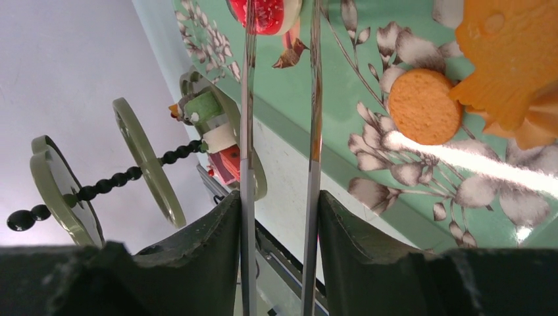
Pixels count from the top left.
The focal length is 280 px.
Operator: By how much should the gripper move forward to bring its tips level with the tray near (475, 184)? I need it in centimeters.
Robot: About 0.7 centimeters.
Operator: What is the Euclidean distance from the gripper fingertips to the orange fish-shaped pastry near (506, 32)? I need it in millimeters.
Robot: About 112 millimeters.
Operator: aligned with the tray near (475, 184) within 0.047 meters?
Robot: Nope.
